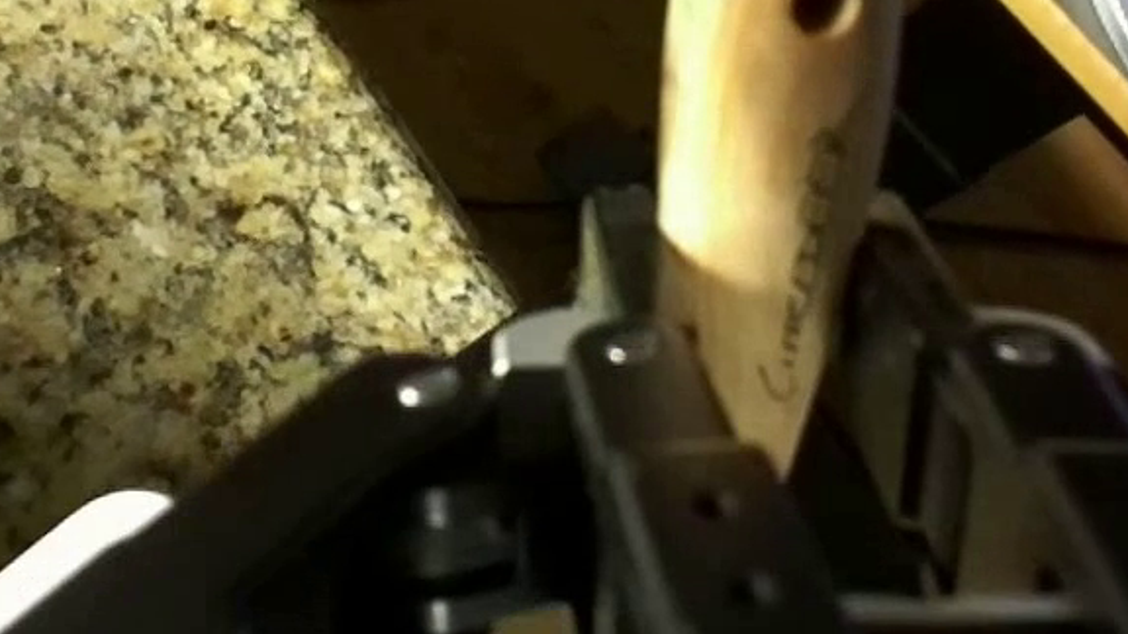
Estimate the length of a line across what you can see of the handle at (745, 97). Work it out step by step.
Physical size ≈ 2.3 cm
Edge pixels: (662, 88), (888, 113)
Apparent size = √((888 - 662)² + (113 - 88)²) = 227 px
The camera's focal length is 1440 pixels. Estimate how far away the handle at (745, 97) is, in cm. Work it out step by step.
Depth = focal length × physical size / apparent size = 1440 × 2.3 / 227 = 14.6 cm
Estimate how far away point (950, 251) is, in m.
1.33
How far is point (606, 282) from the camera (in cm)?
15.0
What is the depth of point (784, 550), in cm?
9.3
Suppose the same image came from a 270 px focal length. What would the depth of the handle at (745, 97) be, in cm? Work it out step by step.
Depth = focal length × physical size / apparent size = 270 × 2.3 / 227 = 2.7 cm
